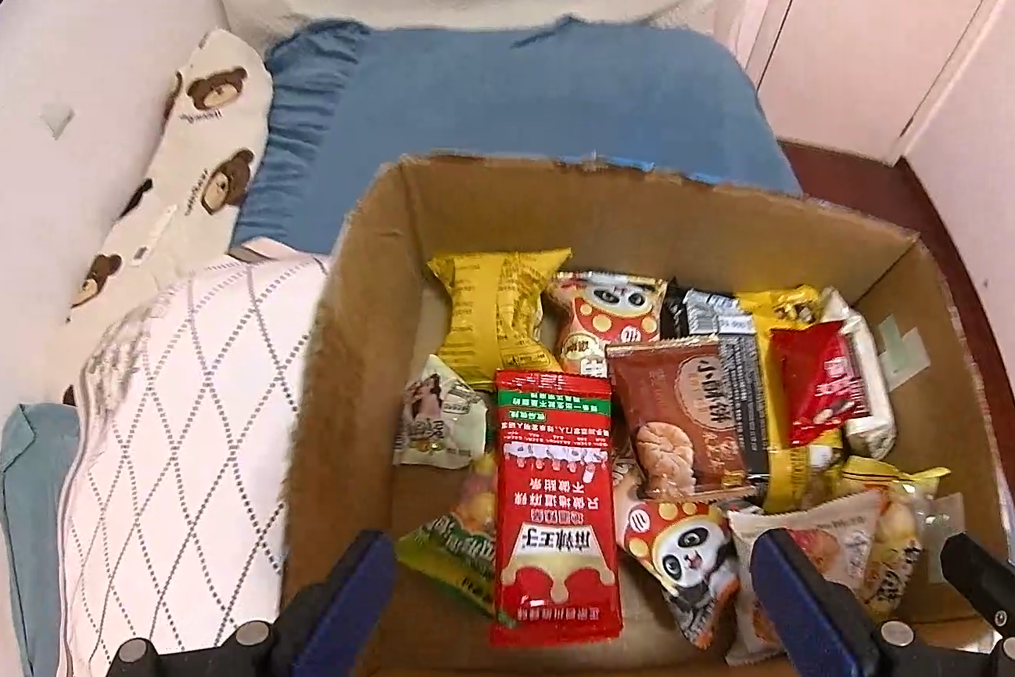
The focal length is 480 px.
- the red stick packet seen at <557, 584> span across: 5.1 centimeters.
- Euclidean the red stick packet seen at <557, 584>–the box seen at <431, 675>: 7.5 centimeters.
